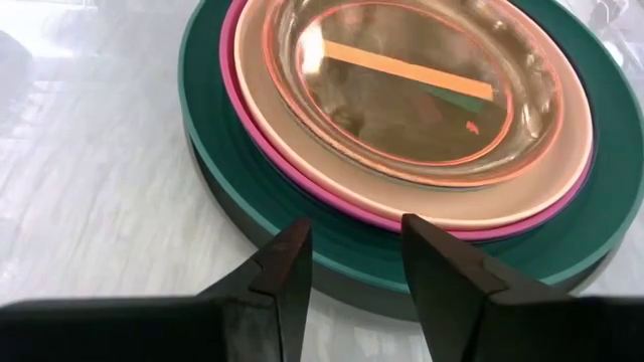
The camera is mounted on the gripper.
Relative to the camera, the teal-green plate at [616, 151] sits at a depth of 0.173 metres.
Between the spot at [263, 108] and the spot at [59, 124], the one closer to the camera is the spot at [263, 108].
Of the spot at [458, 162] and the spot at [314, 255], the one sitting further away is the spot at [458, 162].
